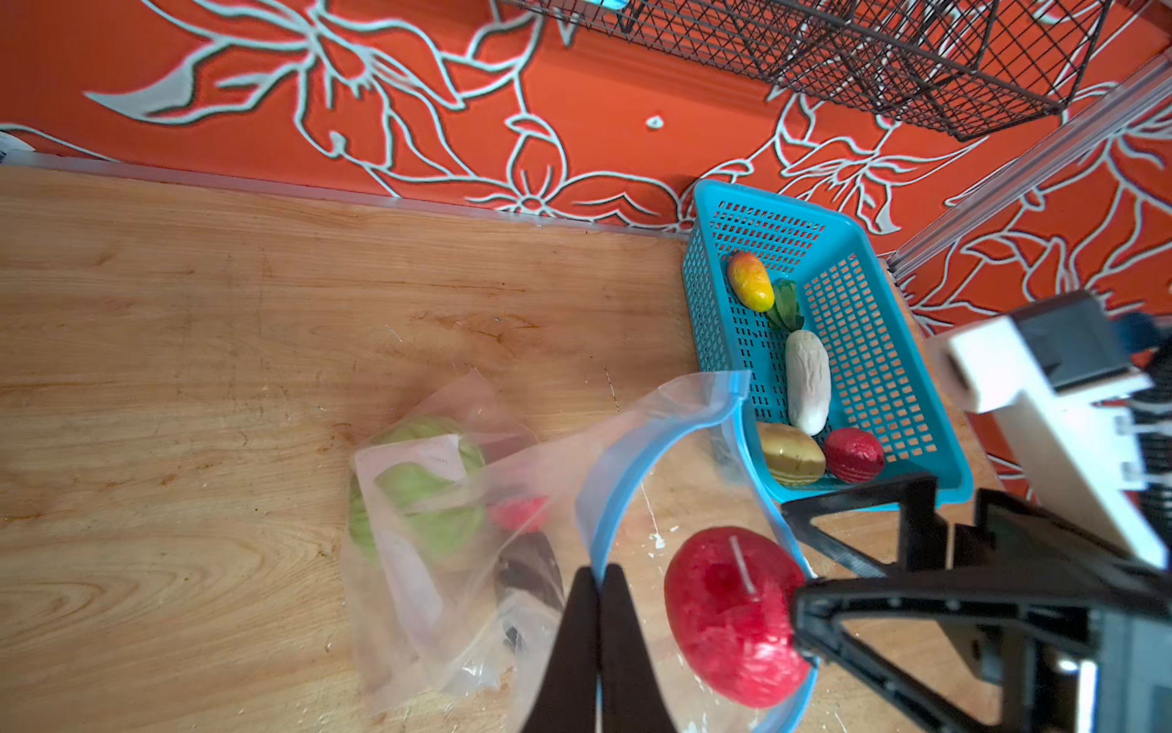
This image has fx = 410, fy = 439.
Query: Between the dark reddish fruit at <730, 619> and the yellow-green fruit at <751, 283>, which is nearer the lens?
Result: The dark reddish fruit.
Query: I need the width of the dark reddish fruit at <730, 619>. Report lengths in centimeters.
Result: 4.5 cm, roughly.
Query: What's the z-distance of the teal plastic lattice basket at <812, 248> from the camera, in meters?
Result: The camera is 0.573 m from the teal plastic lattice basket at <812, 248>.
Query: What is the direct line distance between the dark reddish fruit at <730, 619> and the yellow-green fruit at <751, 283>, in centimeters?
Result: The distance is about 44.9 cm.
